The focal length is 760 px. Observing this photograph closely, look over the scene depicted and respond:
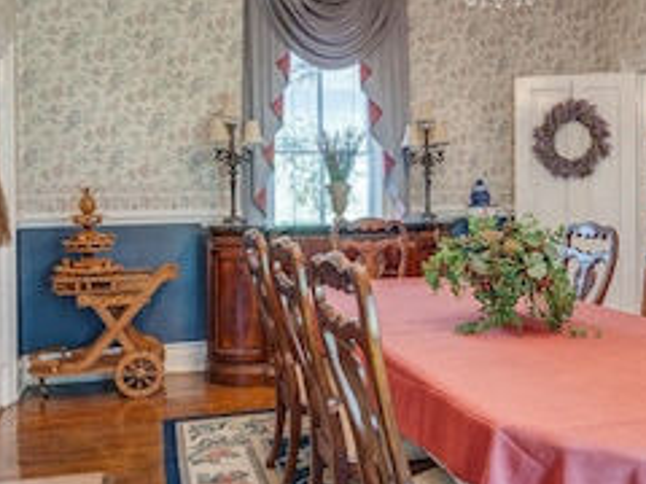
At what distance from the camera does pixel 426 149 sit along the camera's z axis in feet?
17.0

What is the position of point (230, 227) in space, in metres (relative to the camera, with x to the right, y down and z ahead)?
(-0.54, -0.10, 4.70)

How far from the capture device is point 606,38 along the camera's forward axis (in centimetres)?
544

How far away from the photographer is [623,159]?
16.5 ft

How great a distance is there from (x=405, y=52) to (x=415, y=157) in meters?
0.74

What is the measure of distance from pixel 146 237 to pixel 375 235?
1.53 meters

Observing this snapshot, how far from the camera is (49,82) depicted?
4825 millimetres

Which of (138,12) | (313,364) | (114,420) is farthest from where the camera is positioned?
(138,12)

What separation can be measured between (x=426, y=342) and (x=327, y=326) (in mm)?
574

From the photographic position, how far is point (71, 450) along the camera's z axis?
11.9 feet

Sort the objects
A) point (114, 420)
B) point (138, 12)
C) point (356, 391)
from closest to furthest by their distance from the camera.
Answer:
point (356, 391) < point (114, 420) < point (138, 12)

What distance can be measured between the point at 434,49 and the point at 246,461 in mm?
3275

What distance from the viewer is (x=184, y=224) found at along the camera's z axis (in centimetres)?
509

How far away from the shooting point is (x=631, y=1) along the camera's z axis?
5.14 metres

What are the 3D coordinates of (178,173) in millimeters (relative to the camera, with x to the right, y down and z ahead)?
(-909, -457, 5051)

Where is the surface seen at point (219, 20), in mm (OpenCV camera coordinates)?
(-655, -1460, 4997)

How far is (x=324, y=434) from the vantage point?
86.7 inches

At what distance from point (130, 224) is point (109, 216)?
0.14 metres

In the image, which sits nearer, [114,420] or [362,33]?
[114,420]

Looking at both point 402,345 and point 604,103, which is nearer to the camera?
point 402,345

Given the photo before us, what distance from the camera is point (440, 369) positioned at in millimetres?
1839

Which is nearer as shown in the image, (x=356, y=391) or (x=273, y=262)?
(x=356, y=391)

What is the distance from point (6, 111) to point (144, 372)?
1.67 metres
